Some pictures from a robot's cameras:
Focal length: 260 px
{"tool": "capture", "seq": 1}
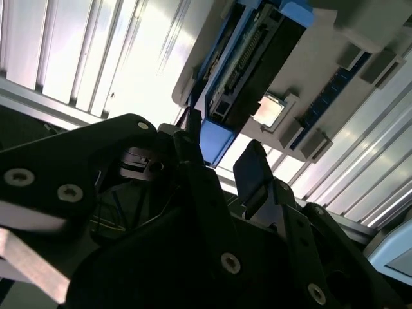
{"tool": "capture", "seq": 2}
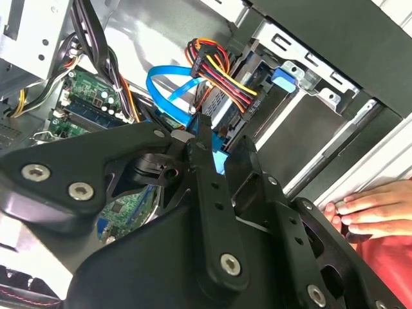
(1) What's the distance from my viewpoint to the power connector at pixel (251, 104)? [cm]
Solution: Around 17.9 cm
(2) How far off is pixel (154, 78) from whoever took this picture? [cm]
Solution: Around 32.9 cm
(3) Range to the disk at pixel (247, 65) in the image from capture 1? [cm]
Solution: Around 13.9 cm
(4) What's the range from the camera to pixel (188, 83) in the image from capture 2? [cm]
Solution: Around 26.6 cm
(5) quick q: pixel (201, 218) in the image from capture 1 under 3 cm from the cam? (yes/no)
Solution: No
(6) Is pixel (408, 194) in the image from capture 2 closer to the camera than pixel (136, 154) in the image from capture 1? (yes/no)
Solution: No
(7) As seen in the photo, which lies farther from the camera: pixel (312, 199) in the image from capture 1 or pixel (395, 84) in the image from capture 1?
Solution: Pixel (312, 199) in the image from capture 1
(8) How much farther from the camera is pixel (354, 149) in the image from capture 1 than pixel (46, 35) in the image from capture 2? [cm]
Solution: 20.3 cm
